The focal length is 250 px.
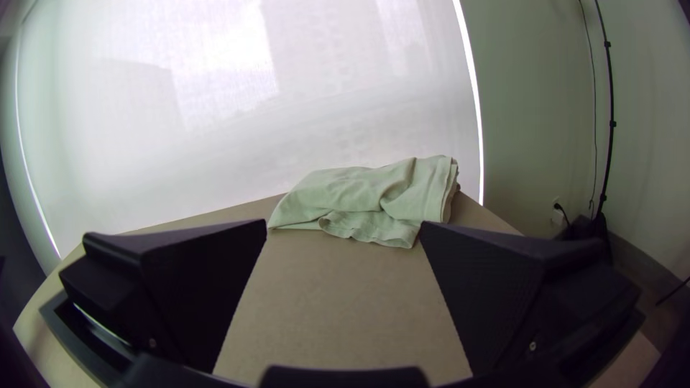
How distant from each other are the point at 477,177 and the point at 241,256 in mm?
789

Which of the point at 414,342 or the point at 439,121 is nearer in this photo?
the point at 414,342

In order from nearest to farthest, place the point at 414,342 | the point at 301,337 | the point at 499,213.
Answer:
the point at 414,342 → the point at 301,337 → the point at 499,213

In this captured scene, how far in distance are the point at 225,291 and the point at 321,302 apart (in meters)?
0.198

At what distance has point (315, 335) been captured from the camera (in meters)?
0.193

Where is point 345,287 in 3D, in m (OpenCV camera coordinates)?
(0.002, 0.138, 0.250)

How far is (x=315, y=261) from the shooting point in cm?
30.4

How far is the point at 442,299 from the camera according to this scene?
0.199m

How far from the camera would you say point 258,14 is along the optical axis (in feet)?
1.578

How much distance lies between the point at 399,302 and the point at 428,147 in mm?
499

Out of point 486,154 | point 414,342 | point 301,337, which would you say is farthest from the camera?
point 486,154

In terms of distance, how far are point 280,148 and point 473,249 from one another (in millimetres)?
546

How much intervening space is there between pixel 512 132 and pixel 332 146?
622mm

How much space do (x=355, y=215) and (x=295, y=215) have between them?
111 mm

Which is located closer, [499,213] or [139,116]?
[139,116]

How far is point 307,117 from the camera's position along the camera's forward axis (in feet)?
1.864

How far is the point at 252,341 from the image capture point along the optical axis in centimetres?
18.9

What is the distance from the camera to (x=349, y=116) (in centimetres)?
58.5

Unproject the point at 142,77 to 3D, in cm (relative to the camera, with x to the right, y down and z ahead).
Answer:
(-52.8, -22.8, 45.7)

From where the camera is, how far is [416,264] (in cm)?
25.9

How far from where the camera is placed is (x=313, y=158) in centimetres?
59.3

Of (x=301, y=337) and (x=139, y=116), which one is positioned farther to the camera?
(x=139, y=116)

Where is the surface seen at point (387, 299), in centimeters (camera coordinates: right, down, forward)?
(4.4, 13.7, 22.1)
